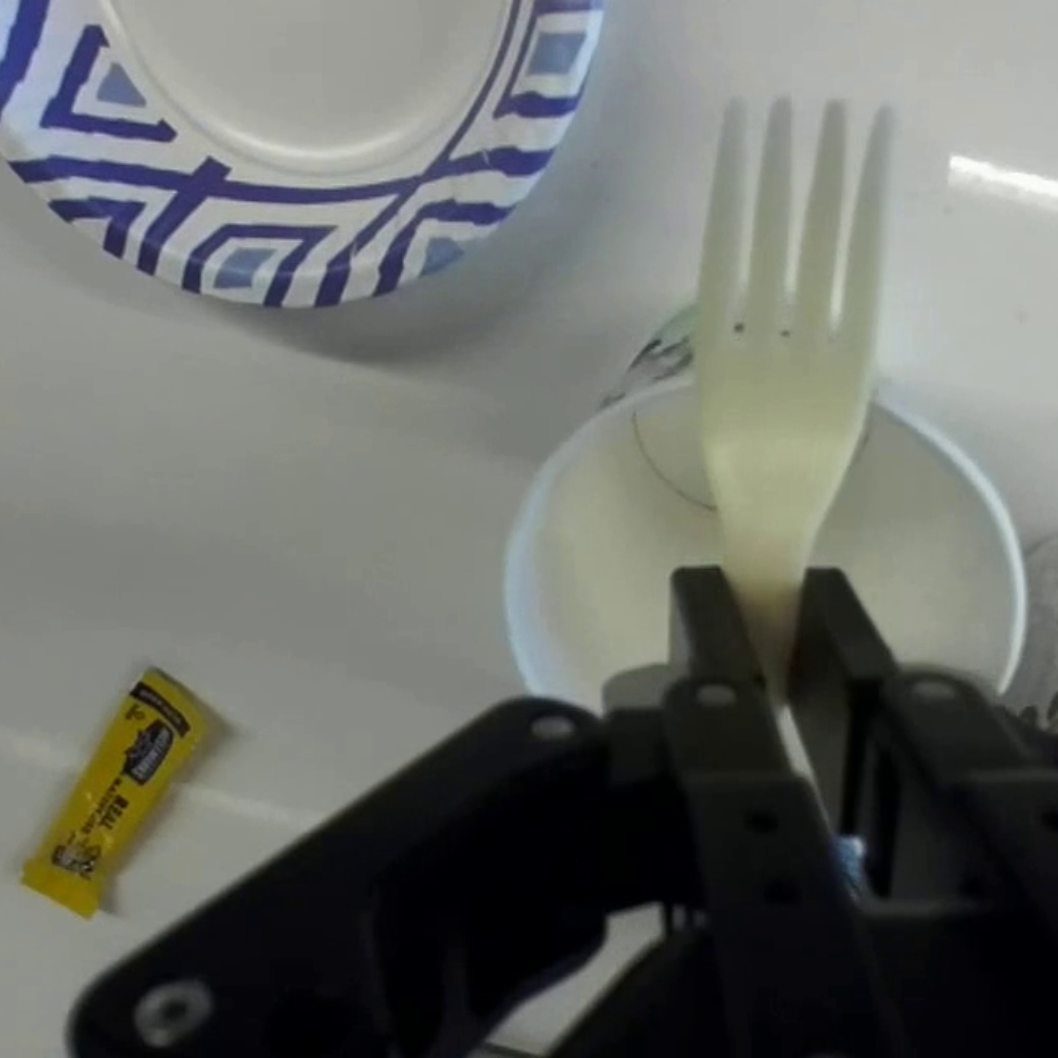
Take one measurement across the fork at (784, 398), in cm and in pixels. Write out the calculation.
Actual span: about 2.3 cm
Edges: (700, 391), (867, 405)
Span in the image = sqrt((867 - 700)^2 + (405 - 391)^2) = 168 px
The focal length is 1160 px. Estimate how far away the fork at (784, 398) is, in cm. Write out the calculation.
Distance from the camera = focal length * actual span / span in the image = 1160 * 2.3 / 168 = 15.9 cm
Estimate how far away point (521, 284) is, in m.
0.295
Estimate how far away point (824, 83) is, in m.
0.266
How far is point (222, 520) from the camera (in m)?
0.337
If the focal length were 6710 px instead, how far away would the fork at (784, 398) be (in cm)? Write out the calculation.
Distance from the camera = focal length * actual span / span in the image = 6710 * 2.3 / 168 = 91.9 cm
